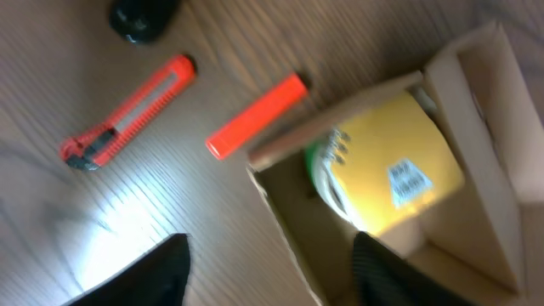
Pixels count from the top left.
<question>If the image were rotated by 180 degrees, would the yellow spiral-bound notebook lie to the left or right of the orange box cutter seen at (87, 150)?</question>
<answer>left</answer>
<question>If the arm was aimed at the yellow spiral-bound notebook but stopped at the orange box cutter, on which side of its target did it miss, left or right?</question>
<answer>left</answer>
